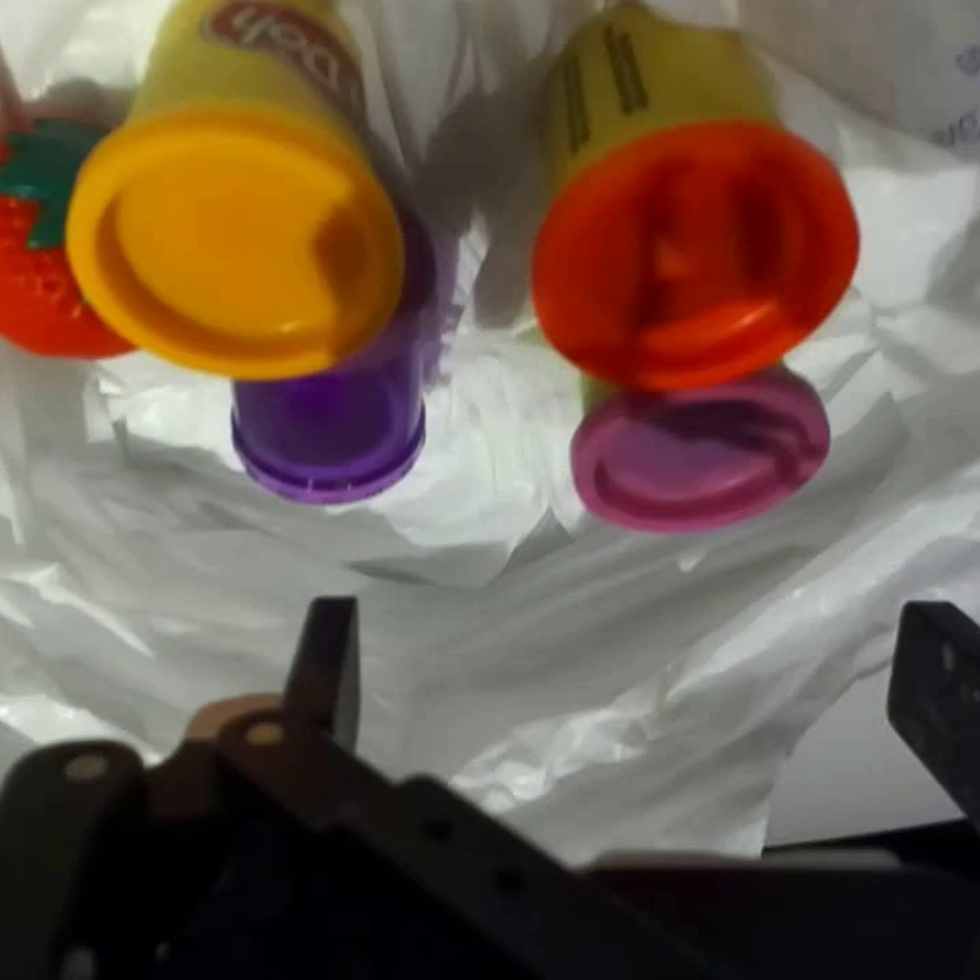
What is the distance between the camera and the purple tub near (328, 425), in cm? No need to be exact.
22 cm
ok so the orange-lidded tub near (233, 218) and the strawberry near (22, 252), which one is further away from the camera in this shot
the strawberry
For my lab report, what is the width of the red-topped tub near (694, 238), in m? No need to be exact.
0.04 m
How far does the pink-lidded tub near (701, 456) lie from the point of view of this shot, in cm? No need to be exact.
21 cm
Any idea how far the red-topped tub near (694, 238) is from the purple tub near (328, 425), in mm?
91 mm
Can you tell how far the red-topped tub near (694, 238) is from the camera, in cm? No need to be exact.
16 cm
